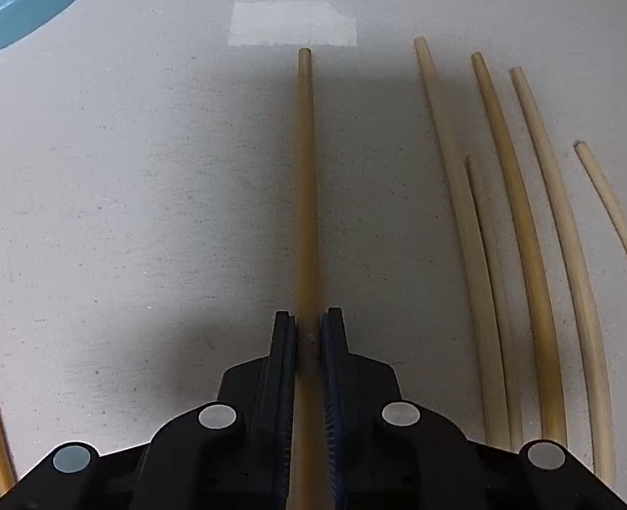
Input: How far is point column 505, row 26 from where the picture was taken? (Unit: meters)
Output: That's 0.159 m.
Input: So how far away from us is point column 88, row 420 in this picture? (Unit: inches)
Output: About 5.1 in.
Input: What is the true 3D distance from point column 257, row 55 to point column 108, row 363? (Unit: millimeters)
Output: 116 mm or so.
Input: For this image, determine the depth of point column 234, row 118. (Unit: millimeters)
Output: About 149 mm from the camera.
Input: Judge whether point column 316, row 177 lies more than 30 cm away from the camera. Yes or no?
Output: No
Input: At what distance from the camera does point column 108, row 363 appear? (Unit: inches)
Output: It's about 5.2 in away.
